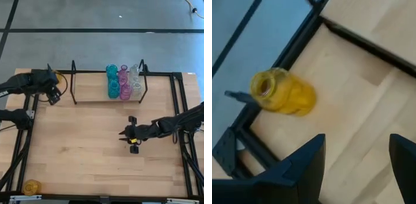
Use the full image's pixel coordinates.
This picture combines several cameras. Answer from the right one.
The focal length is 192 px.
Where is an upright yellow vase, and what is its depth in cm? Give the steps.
Position in the image: (281, 93)
Edge pixels: (280, 112), (287, 71)
Size in pixels = sqrt((287 - 280)**2 + (112 - 71)**2) = 42 px
True size ~ 5.7 cm
Depth = focal length * true size / size in pixels = 192 * 5.7 / 42 = 26.1 cm
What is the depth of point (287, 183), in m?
0.055
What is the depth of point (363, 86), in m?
0.292
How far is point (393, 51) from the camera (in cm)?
23.9
